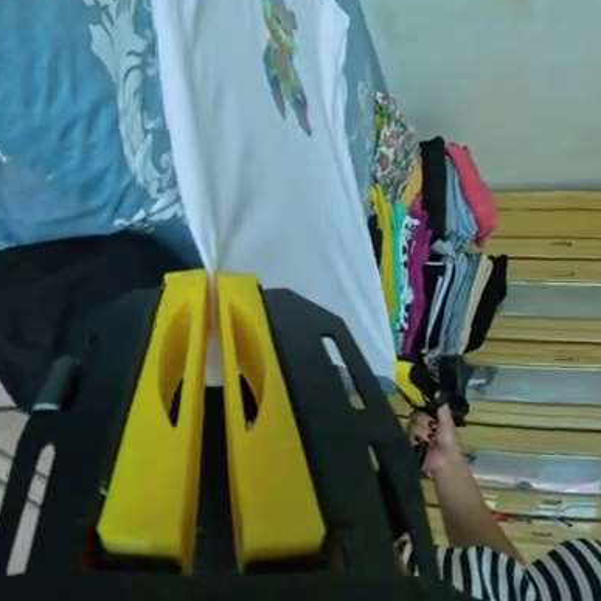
If you stretched a string from pixel column 538, row 20 straight to pixel column 84, row 235, how long would it be?
Answer:
1.60 m
How far from the camera would you say pixel column 521, row 357 is?
Answer:
2.09 m
So is pixel column 84, row 235 further from the camera than 0.3 m, would you say? Answer yes or no.
Answer:
yes
